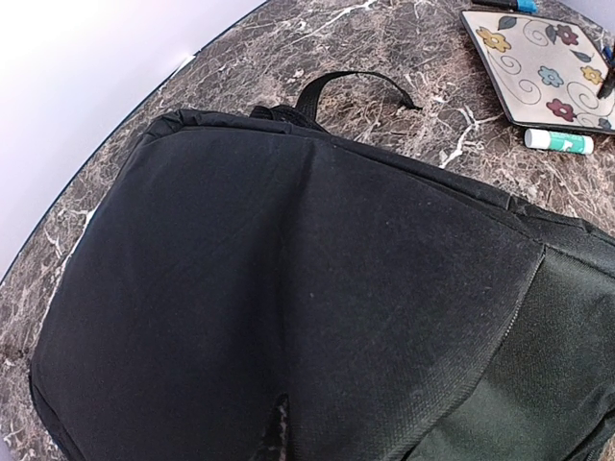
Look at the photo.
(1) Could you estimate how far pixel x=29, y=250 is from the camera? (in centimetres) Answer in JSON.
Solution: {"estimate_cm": 36.8}
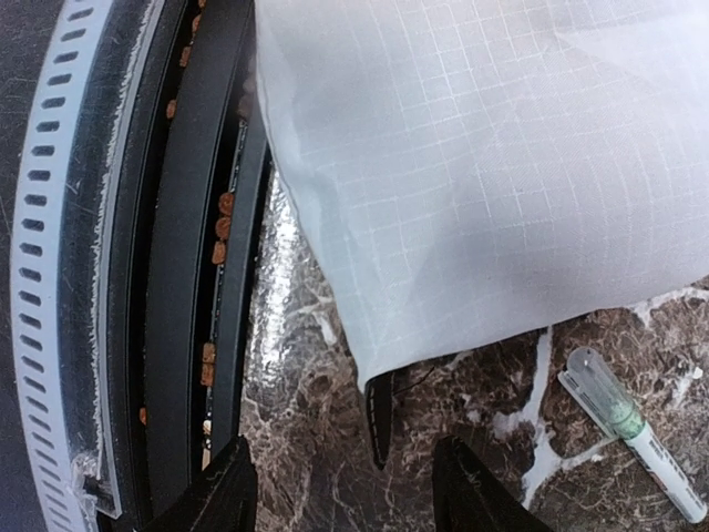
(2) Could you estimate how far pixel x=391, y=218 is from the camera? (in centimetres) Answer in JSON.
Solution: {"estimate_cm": 7.3}
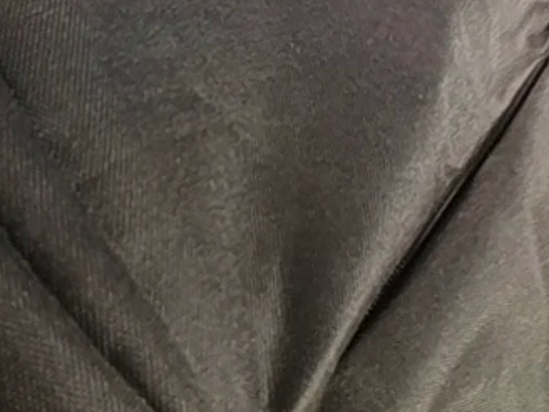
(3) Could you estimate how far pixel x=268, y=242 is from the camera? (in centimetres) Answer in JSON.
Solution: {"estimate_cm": 11.5}
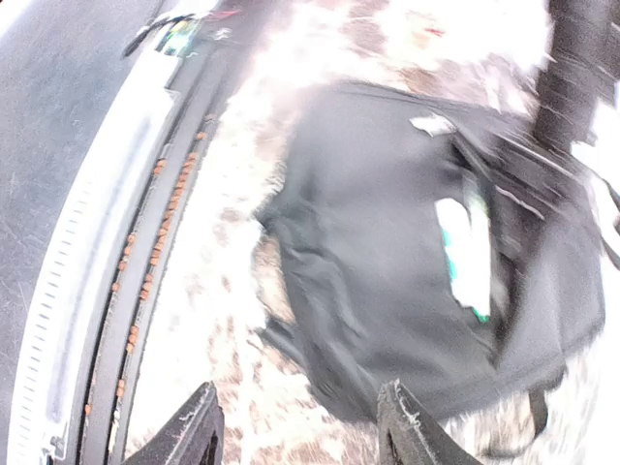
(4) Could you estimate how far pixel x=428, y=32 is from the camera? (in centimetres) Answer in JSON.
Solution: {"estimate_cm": 47.8}
